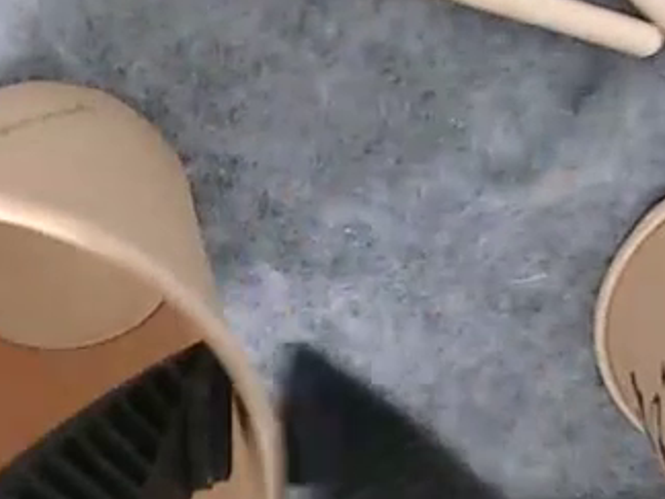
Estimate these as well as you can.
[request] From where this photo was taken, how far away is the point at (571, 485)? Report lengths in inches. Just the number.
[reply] 8.5
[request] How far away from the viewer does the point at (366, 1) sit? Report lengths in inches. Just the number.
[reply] 6.4
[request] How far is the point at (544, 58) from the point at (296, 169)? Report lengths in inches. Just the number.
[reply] 1.9
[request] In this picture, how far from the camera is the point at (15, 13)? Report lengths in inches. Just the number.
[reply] 6.4
